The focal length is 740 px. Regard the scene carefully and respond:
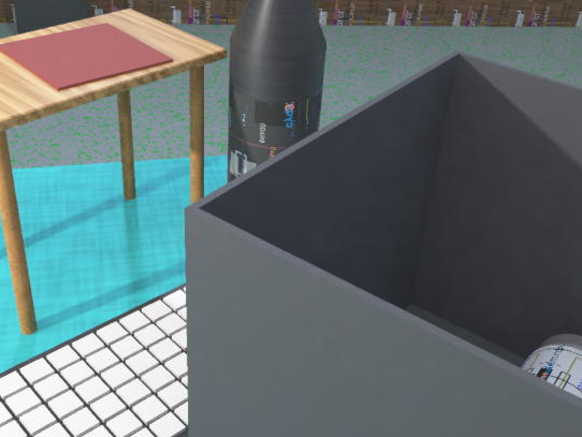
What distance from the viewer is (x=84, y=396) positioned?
1.598ft

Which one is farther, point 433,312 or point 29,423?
point 433,312

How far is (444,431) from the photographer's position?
27.3 cm

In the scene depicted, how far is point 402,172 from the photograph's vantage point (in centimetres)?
48.1

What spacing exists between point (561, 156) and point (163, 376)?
30.1 cm

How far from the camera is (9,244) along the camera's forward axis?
509 millimetres

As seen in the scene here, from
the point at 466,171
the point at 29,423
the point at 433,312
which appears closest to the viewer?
the point at 29,423

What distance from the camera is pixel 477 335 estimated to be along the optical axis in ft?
1.892

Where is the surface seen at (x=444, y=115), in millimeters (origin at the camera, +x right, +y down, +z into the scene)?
(106, -71, 504)

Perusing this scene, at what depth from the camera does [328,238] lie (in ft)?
1.401

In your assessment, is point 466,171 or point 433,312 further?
point 433,312

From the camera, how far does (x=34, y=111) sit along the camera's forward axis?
46.7 cm

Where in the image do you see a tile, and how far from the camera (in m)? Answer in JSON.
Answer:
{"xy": [83, 55], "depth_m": 0.538}

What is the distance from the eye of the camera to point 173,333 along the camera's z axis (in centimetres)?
54.3

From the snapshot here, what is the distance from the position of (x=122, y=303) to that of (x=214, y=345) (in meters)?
0.268

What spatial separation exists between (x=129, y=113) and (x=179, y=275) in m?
0.157

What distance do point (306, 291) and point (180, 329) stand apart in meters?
0.280

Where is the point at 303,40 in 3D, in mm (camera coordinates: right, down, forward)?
(9, -133, 547)

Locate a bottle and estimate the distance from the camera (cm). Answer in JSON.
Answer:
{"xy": [276, 43], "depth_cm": 54.2}
